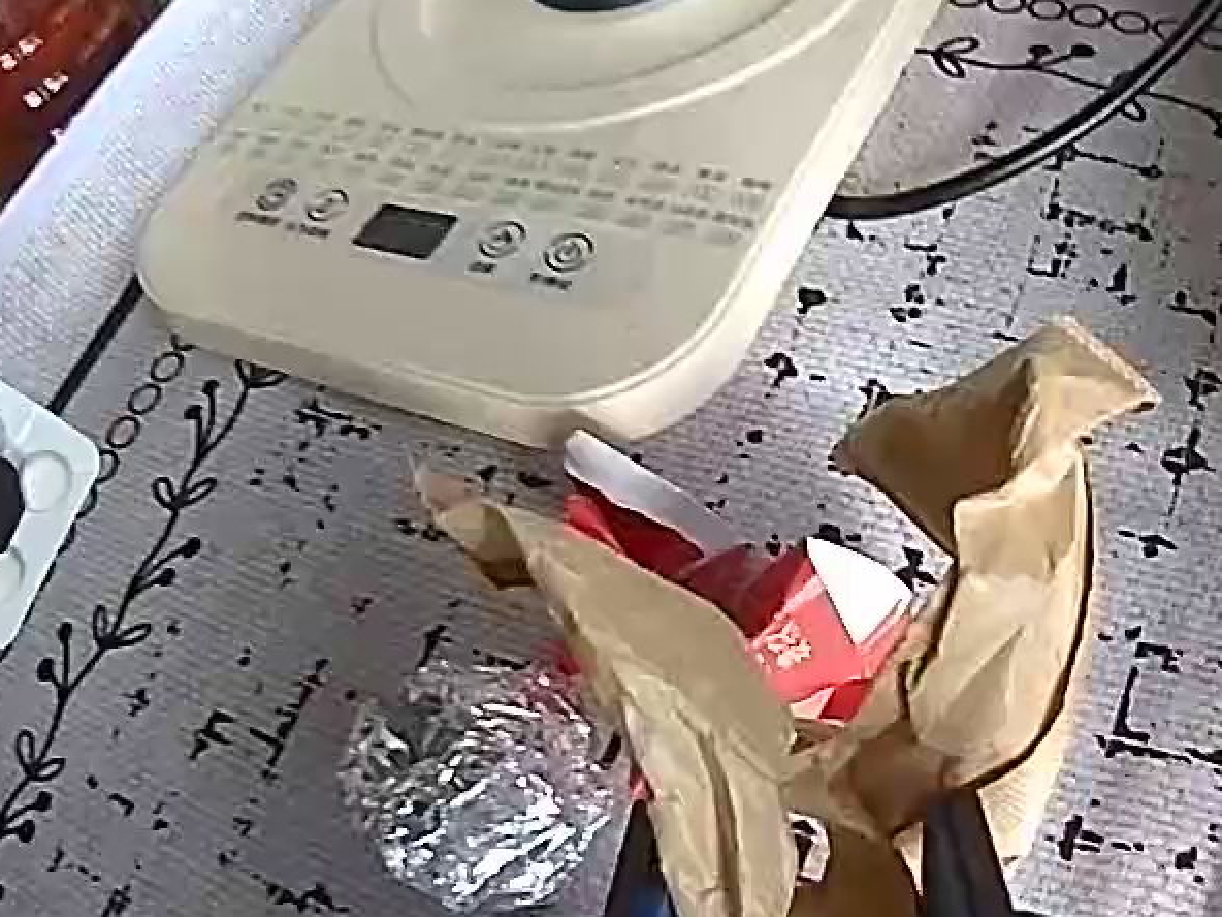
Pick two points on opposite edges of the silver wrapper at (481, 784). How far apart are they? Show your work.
True span ≈ 4.4 cm
Edges: (406, 683), (558, 889)
Apparent span = √((558 − 406)² + (889 − 683)²) = 256 px
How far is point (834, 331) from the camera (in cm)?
27.4
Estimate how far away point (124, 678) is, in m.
0.26
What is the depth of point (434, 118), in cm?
29.7
